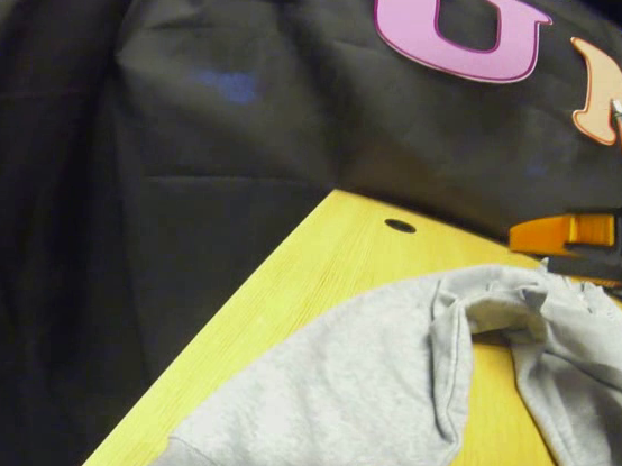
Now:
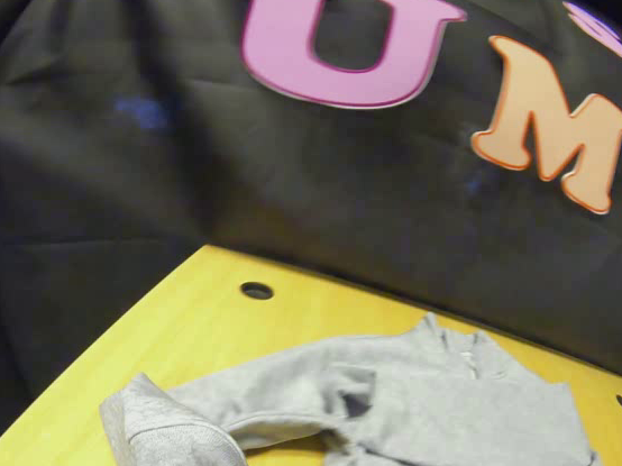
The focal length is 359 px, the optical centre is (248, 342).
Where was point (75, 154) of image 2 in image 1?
[221, 93]
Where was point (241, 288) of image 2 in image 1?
[386, 222]
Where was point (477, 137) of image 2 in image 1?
[576, 114]
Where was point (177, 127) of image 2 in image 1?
[320, 79]
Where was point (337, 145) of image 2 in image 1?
[464, 108]
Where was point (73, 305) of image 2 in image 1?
[205, 243]
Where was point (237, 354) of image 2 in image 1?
[416, 270]
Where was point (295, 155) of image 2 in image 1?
[429, 113]
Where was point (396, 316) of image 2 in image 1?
[518, 261]
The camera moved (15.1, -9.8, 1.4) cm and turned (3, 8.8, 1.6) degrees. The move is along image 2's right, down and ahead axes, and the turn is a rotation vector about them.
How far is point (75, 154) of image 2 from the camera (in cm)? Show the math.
Match in image 1: (221, 93)
Lens distortion: too large to triangulate
Depth: about 46.3 cm
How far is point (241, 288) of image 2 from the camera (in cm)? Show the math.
Match in image 1: (386, 222)
Lens distortion: too large to triangulate
Depth: about 54.2 cm
